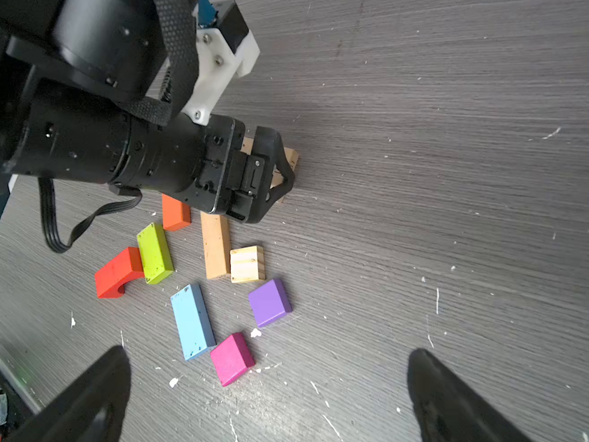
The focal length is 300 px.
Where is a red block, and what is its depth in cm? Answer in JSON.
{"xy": [115, 274], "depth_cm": 34.1}
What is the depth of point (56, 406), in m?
0.068
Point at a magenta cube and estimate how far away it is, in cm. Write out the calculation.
Pixel: (232, 359)
Edge pixels: (213, 366), (250, 351)
Size in pixels = sqrt((250 - 213)**2 + (366 - 351)**2) = 40 px
Real size ~ 3.5 cm
Distance from the camera = focal length * real size / size in pixels = 300 * 3.5 / 40 = 26.2 cm
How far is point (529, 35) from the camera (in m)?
0.234
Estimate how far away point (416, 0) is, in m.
0.287
